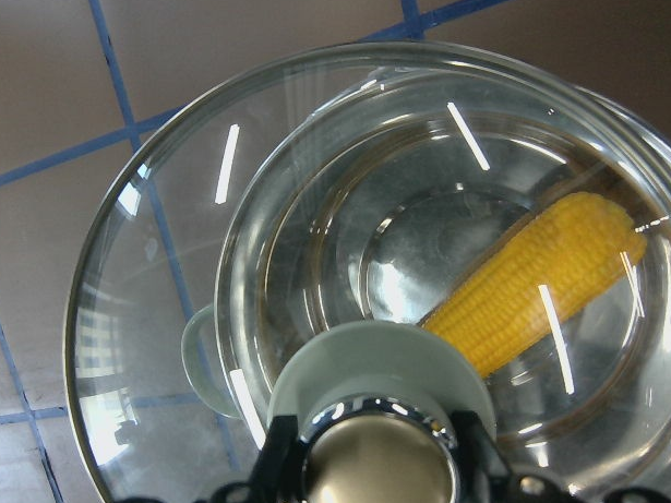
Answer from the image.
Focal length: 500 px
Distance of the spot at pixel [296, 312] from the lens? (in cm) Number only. 29.0
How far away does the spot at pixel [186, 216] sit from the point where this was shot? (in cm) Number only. 37.2
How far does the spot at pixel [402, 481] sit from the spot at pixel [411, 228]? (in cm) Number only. 18.0
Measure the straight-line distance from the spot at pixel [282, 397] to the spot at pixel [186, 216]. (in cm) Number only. 24.1
